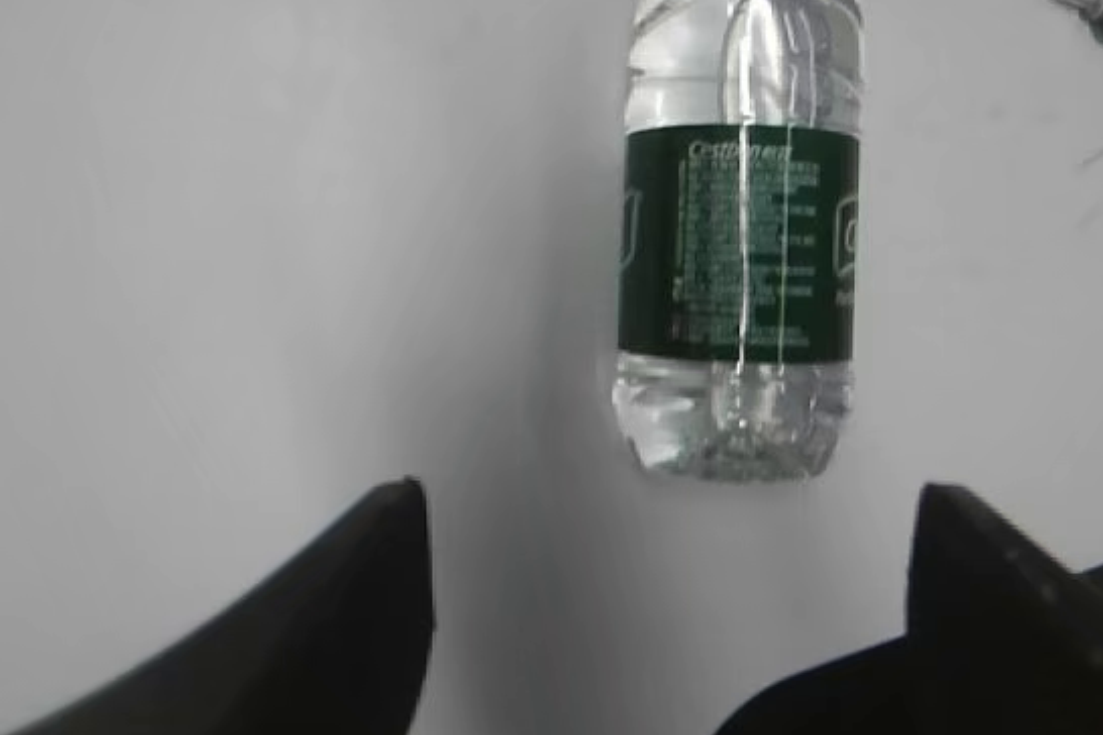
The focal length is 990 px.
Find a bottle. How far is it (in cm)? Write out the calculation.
Position in the image: (742, 114)
Opposite edges: (627, 155), (857, 164)
Size in pixels = sqrt((857 - 627)^2 + (164 - 155)^2) = 230 px
True size: about 5.4 cm
Depth = focal length * true size / size in pixels = 990 * 5.4 / 230 = 23.2 cm
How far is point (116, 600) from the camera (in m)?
0.251
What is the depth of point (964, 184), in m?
0.291
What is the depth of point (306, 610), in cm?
8.7
